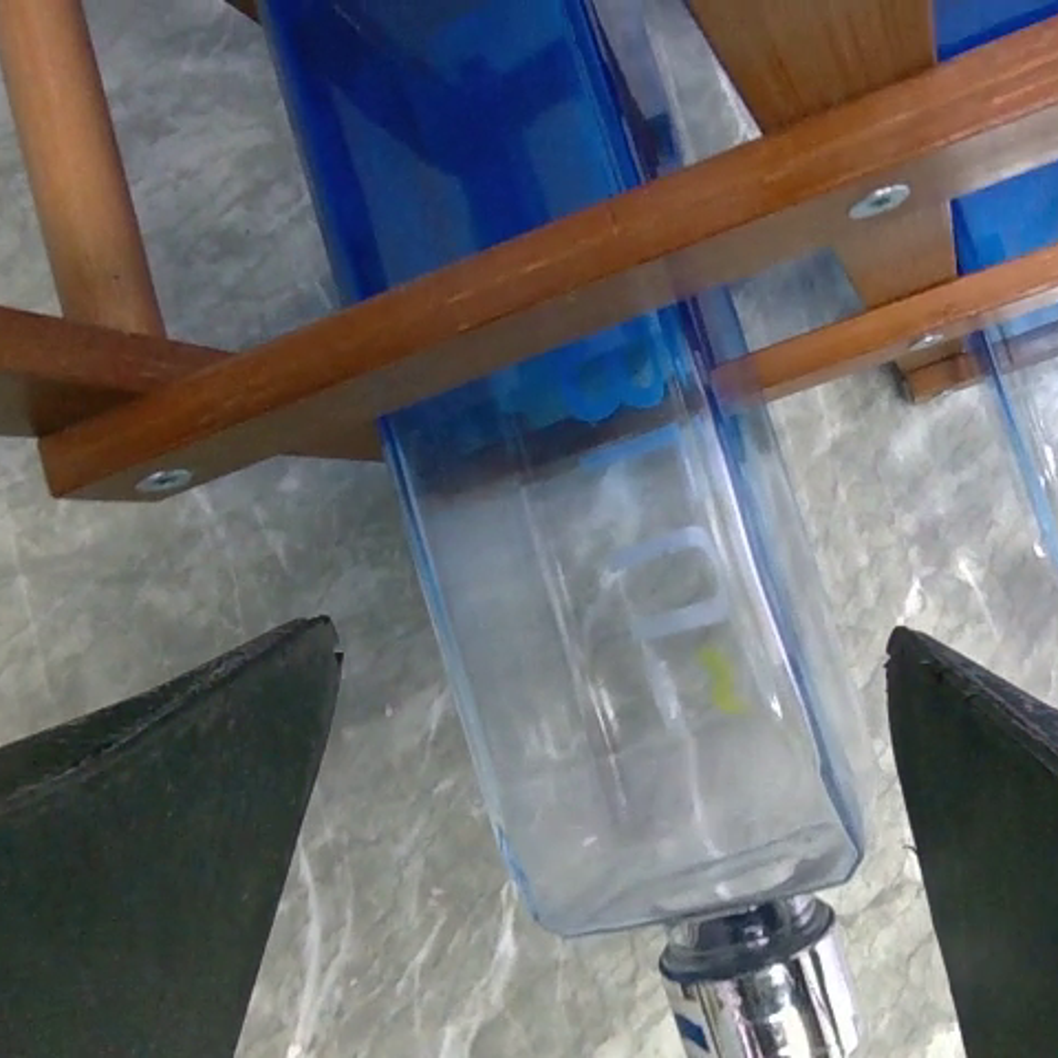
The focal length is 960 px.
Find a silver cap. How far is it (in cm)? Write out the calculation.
Pixel: (757, 981)
Opposite edges: (674, 1011), (846, 971)
Apparent size = √((846 − 674)² + (1011 − 971)²) = 177 px
Real size ≈ 3.1 cm
Distance from the camera = focal length × real size / apparent size = 960 × 3.1 / 177 = 16.8 cm
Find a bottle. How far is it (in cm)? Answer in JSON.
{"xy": [607, 538], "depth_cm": 15.8}
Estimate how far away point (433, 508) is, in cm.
16.6
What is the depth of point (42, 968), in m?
0.078
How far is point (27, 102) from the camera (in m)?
0.131
